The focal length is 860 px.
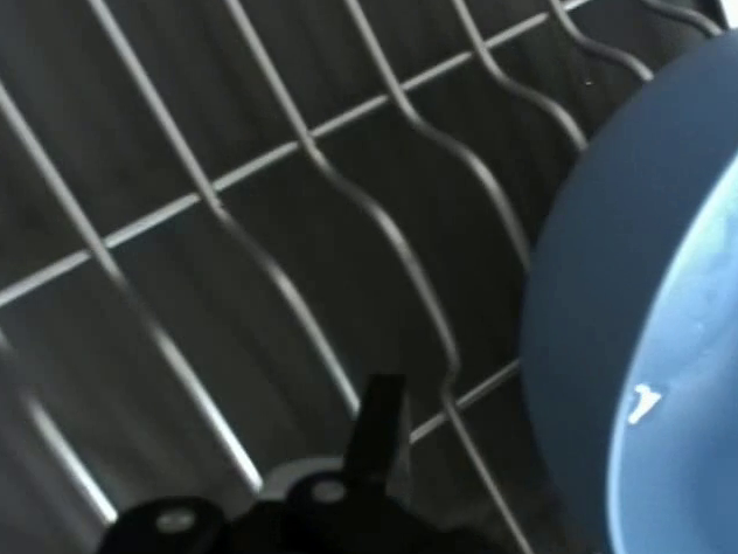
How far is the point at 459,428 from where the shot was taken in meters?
0.282

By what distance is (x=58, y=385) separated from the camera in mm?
237

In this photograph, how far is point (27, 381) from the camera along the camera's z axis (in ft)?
0.770

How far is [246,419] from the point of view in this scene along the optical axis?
253 millimetres

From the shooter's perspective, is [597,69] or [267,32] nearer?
[267,32]

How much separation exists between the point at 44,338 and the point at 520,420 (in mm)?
151

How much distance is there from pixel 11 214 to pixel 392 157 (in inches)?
4.13

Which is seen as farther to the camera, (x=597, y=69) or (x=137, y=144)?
(x=597, y=69)

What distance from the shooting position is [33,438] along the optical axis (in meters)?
0.236

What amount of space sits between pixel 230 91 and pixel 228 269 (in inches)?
1.94

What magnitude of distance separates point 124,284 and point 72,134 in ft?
0.132

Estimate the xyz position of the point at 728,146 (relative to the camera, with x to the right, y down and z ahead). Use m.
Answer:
(0.077, -0.028, 0.176)

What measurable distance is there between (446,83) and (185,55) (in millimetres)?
78

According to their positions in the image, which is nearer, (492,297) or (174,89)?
(174,89)

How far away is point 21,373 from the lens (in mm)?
234

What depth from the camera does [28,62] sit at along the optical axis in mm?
231

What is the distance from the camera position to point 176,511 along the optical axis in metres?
0.111

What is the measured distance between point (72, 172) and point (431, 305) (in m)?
0.109

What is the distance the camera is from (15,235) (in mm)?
231

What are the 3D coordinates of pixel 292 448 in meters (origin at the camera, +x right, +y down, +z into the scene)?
(-0.022, 0.051, 0.258)

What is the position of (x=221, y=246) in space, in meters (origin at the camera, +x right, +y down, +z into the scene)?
(-0.041, -0.009, 0.248)
